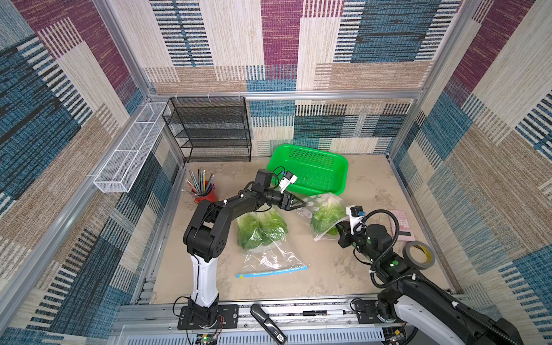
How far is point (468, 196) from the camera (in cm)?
76.0
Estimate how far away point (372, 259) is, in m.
0.66
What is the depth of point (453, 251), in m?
0.84
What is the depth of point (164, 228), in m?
1.00
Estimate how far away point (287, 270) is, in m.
0.81
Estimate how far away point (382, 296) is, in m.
0.67
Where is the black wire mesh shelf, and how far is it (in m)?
(205, 129), 1.114 m
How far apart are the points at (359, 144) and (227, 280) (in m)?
0.95
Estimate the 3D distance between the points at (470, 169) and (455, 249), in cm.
31.0
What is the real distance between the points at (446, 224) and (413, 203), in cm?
22.0
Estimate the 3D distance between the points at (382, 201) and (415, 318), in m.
0.55
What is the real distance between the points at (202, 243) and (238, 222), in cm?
34.8
